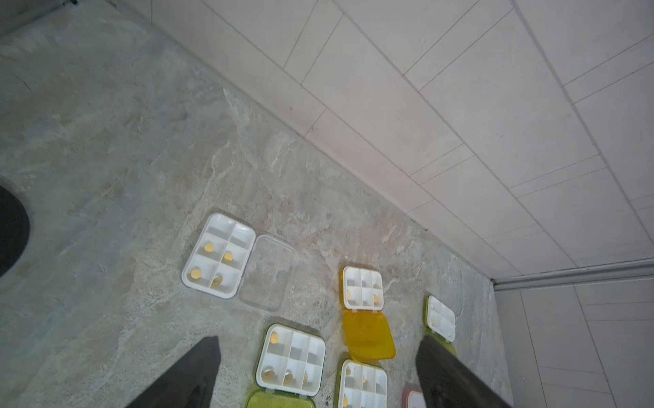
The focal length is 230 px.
**How far is the spot at (107, 203) from me, looking through this camera?**
252 mm

**Does the spot at (60, 24) lie beyond 200 mm of the camera? Return a boolean.**
true

**Distance of the spot at (226, 387) from the lens?**
257 mm

